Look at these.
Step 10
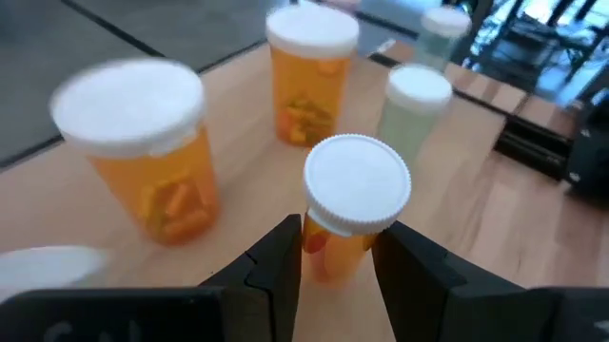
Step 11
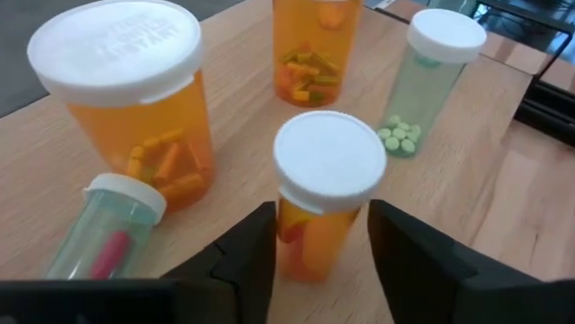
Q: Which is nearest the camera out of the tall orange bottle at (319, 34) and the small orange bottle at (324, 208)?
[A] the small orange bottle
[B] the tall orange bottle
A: [A] the small orange bottle
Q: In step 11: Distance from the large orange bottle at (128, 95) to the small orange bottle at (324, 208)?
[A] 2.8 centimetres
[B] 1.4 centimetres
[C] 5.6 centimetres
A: [C] 5.6 centimetres
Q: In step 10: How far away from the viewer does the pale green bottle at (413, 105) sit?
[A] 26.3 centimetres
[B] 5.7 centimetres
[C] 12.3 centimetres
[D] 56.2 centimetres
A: [C] 12.3 centimetres
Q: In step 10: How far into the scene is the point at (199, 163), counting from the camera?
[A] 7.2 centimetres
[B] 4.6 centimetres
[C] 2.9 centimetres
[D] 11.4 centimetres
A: [D] 11.4 centimetres
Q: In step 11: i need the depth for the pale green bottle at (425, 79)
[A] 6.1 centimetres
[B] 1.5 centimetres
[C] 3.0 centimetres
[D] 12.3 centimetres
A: [D] 12.3 centimetres
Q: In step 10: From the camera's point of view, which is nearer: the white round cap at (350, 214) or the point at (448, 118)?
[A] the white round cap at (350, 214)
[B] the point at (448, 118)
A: [A] the white round cap at (350, 214)
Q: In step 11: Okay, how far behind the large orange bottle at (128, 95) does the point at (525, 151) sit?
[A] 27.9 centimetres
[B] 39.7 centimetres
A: [A] 27.9 centimetres
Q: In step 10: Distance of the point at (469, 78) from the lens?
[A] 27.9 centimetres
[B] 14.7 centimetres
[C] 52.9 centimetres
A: [C] 52.9 centimetres
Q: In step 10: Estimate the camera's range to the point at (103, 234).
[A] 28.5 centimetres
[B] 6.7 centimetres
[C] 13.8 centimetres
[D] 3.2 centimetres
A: [C] 13.8 centimetres
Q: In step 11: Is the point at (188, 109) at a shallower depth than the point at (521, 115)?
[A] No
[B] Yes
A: [B] Yes
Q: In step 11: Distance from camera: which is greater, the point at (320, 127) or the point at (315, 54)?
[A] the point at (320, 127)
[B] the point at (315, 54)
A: [B] the point at (315, 54)
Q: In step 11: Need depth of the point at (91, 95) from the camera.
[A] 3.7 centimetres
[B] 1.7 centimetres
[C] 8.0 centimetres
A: [C] 8.0 centimetres
